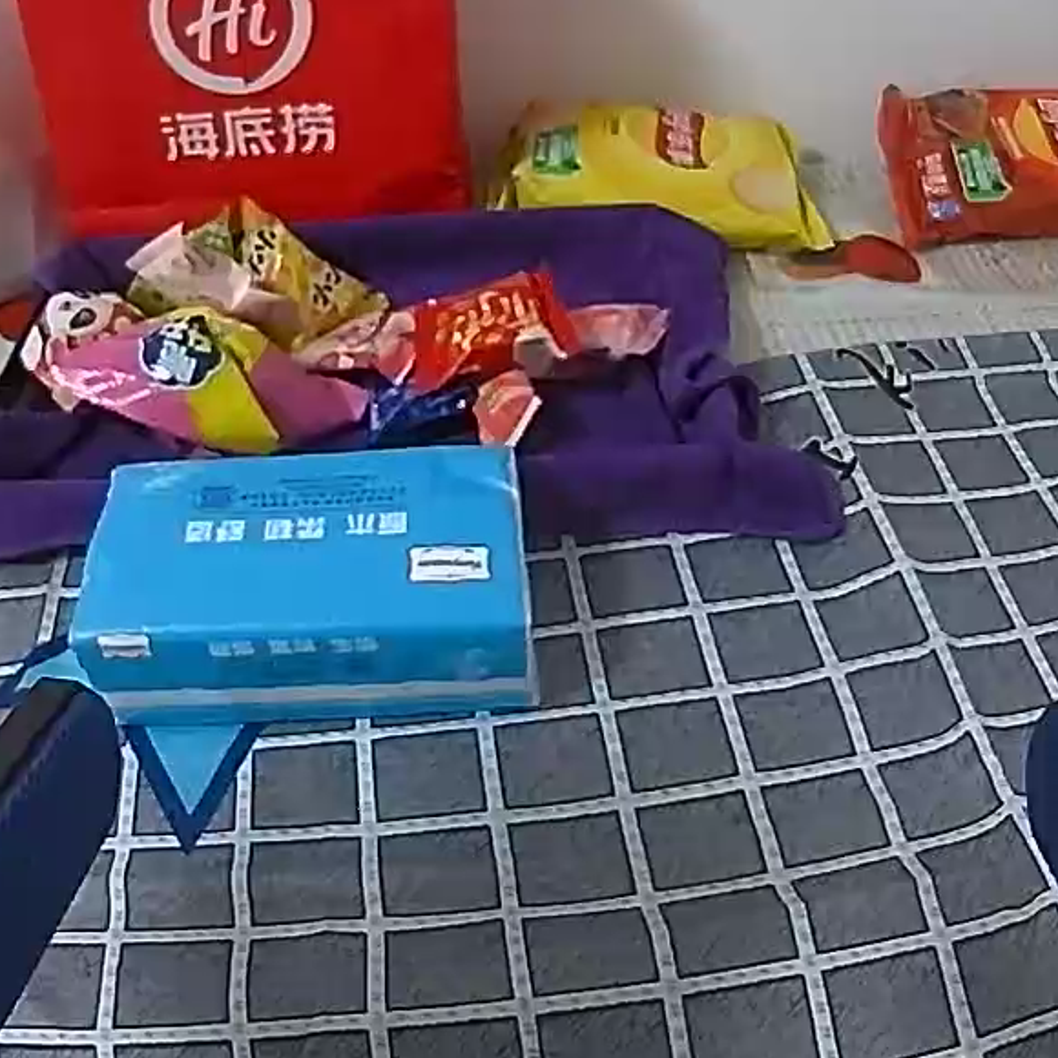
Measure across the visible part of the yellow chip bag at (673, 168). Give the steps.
Real span ≈ 17.0 cm
Edges: (509, 140), (806, 192)
Span in pixels = √((806 − 509)² + (192 − 140)²) = 302 px
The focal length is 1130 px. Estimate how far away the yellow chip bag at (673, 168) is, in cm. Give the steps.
Distance from the camera = focal length × real span ÷ span in pixels = 1130 × 17.0 ÷ 302 = 63.6 cm
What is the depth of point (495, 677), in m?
0.37
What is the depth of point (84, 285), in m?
0.56
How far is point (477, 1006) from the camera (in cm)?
28.7
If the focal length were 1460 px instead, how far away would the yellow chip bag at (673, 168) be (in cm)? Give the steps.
Distance from the camera = focal length × real span ÷ span in pixels = 1460 × 17.0 ÷ 302 = 82.2 cm
